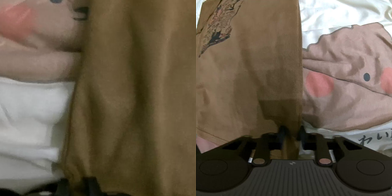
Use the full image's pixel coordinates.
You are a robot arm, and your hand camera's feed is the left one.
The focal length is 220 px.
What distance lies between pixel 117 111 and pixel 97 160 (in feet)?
0.12

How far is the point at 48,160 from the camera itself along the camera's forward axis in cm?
15.5

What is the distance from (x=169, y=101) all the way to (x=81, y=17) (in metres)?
0.10

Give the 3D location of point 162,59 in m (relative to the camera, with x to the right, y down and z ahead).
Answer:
(0.049, -0.030, 0.160)

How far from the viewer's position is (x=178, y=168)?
0.548 ft

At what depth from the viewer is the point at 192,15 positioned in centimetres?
18.5

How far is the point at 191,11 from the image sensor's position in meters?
0.18

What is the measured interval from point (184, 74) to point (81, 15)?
0.10 meters

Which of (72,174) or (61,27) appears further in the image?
(61,27)

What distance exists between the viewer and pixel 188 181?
6.70 inches

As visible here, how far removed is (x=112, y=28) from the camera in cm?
16.0

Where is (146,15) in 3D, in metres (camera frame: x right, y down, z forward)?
(0.040, -0.066, 0.164)

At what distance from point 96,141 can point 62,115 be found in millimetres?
31

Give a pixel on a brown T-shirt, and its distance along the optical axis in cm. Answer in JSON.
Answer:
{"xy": [182, 86], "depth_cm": 17.1}

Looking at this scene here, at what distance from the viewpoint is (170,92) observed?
166 millimetres

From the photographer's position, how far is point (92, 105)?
15.4 centimetres
